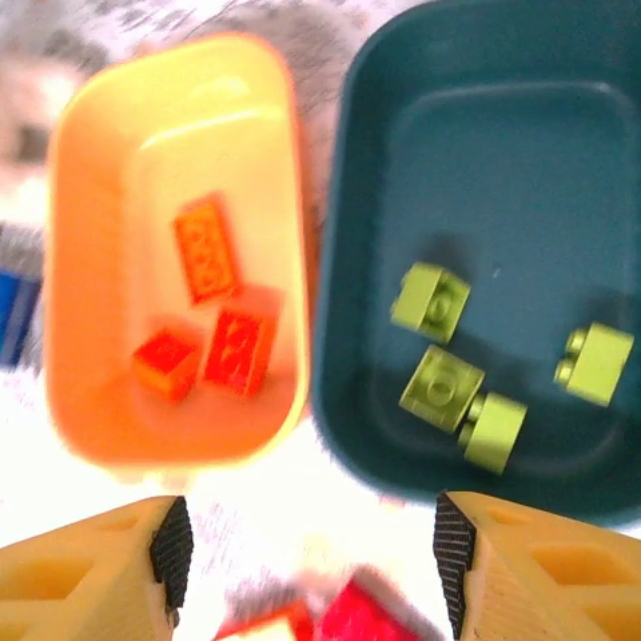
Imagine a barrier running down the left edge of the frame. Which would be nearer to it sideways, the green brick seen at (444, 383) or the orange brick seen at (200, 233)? The orange brick.
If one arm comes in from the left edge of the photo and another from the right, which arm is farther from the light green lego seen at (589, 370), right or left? Left.
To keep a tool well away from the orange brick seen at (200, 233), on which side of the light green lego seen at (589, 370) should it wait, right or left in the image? Right.
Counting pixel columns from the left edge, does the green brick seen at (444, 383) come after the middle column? Yes.
